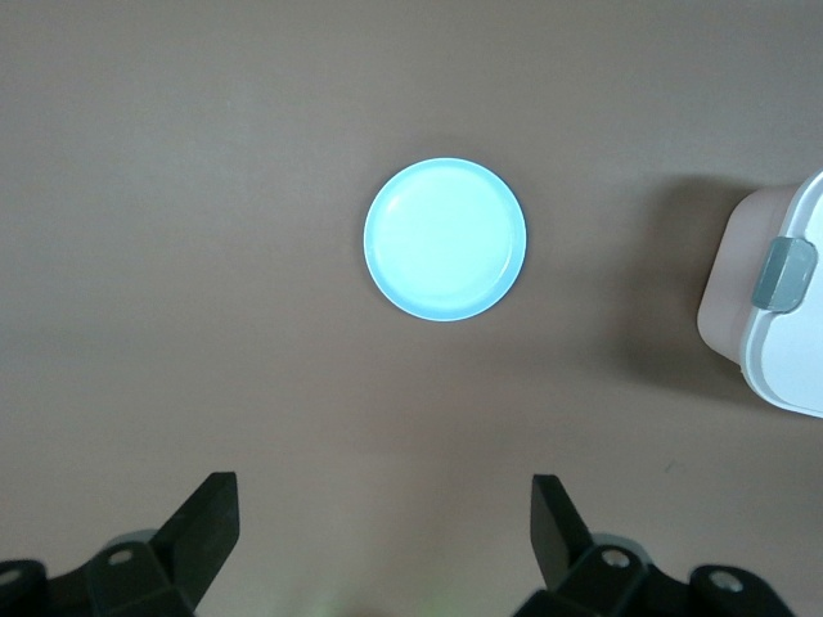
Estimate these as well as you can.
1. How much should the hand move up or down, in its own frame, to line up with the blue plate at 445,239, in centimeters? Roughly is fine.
Up: 11 cm.
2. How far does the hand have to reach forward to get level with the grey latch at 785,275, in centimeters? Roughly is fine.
Around 28 cm.
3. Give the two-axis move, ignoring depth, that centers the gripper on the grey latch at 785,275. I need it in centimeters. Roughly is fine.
Right: 33 cm / up: 7 cm.
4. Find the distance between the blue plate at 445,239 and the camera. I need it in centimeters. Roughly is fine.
Around 58 cm.
